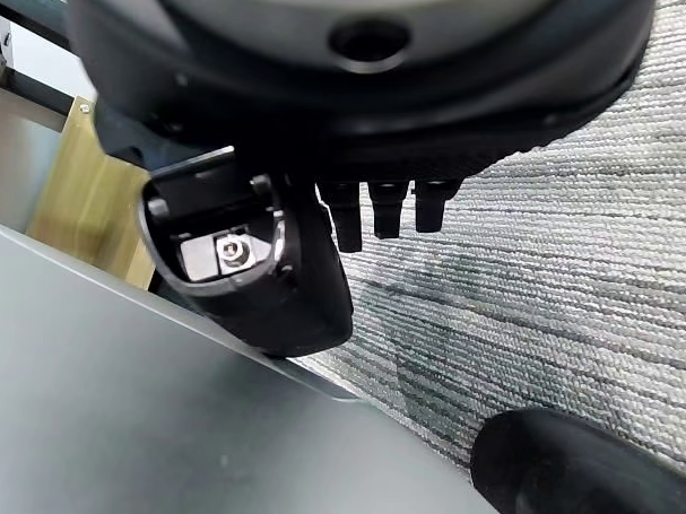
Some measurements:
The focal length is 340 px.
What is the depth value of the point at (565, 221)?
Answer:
0.181m
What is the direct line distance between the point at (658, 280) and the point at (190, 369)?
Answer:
0.191m
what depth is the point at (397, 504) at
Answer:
0.082m
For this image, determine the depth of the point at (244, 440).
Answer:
0.075m
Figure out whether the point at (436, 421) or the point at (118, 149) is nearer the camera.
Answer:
The point at (118, 149)
